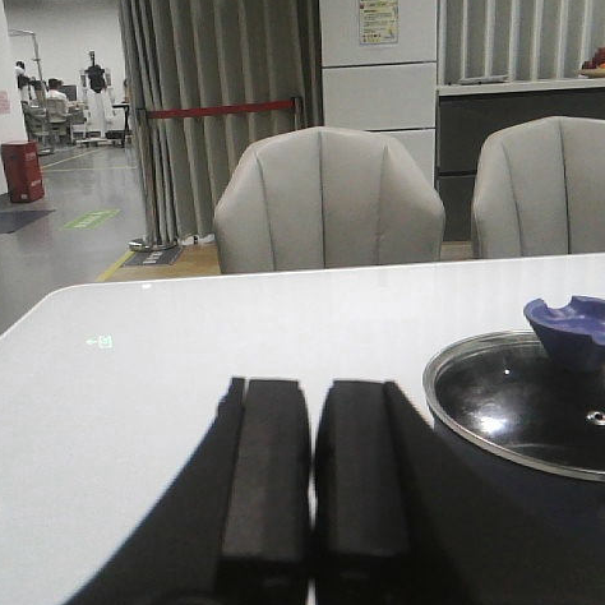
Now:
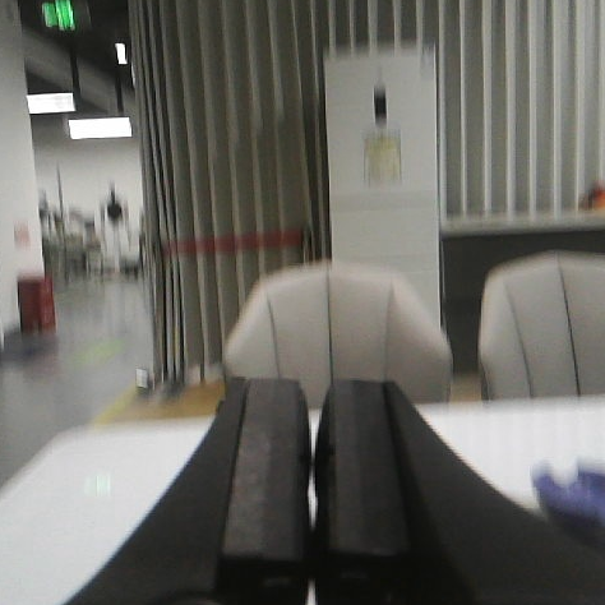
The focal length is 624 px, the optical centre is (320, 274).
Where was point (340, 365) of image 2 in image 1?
[332, 224]
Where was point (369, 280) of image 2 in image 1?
[363, 140]
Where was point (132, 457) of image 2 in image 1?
[125, 308]
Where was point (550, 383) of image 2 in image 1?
[541, 244]
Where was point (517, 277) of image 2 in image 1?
[516, 136]
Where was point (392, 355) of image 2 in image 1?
[385, 217]
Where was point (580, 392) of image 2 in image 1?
[570, 248]
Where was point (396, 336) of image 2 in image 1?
[389, 197]
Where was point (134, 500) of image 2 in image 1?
[129, 345]
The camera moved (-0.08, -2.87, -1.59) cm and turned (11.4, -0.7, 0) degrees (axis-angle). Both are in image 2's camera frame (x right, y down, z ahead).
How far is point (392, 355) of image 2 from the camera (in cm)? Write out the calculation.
In image 1: (385, 217)
Lens distortion: small
With the camera's turn undone = (385, 217) rotated by (-11.4, 0.7, 0) degrees = (393, 342)
Disparity in y = 342 − 355 = -13 px
Pixels from centre = 342 − 274 = 68 px
Depth = (focal length × move down − pixels from centre × move ahead) ÷ disparity = (624 × (-2.87) − 68 × (-1.59)) ÷ (-13) = (-1790.88 − (-108.12)) ÷ (-13) = -1682.76 ÷ (-13) = 129.4 cm
